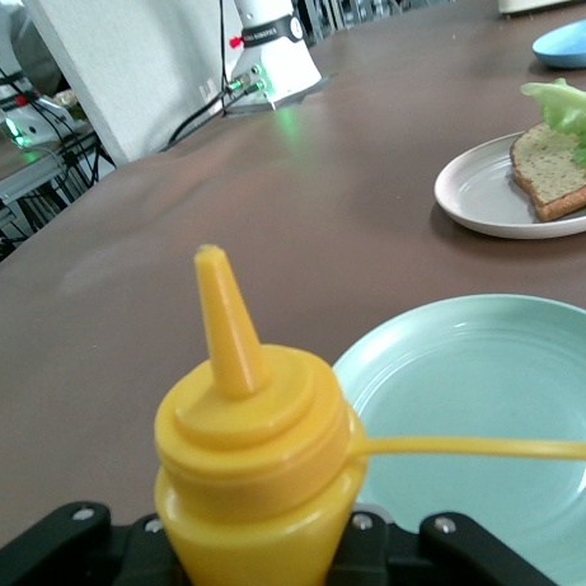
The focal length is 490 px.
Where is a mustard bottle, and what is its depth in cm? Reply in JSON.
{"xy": [258, 482], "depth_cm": 9.1}
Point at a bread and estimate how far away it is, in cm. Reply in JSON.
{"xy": [561, 187], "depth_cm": 42.2}
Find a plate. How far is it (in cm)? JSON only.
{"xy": [482, 365], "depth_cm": 31.8}
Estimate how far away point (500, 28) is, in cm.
103.3
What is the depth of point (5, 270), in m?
0.740
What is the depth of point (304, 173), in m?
0.694
